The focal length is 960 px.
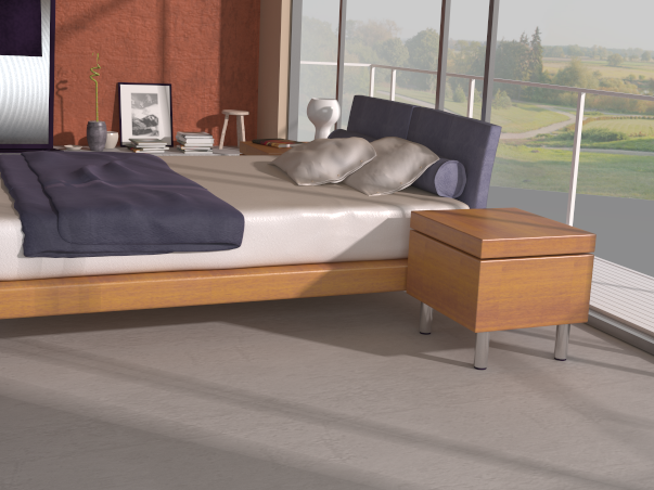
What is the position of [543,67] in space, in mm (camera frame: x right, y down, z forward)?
(5476, -4480, 23961)

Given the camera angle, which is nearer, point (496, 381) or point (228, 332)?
point (496, 381)

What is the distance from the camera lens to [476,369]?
397 centimetres

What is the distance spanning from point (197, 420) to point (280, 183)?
1818mm

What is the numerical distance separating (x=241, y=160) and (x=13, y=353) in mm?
2111

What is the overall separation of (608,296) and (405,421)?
76.5 inches

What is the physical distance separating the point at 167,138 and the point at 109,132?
52 centimetres

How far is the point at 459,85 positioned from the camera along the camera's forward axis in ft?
81.0

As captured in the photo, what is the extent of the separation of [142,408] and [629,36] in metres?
22.1

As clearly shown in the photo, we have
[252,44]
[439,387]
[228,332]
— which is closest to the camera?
[439,387]

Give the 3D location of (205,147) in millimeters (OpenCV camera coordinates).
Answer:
(-1031, -828, 8270)

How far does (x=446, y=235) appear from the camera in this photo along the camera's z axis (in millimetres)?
4042

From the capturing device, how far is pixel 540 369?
157 inches

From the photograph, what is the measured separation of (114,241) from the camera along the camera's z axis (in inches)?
155

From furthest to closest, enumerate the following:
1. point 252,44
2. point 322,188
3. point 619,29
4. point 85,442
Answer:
point 619,29, point 252,44, point 322,188, point 85,442

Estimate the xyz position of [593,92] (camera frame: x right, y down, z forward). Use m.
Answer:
(1.61, -0.92, 5.71)

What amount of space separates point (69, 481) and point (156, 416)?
53cm

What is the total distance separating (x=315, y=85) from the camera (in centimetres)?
2586

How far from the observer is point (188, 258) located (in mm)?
4095

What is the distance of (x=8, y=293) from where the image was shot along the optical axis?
12.4 ft

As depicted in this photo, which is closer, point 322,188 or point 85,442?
point 85,442

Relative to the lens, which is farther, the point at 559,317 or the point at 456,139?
the point at 456,139

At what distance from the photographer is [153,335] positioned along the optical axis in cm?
425
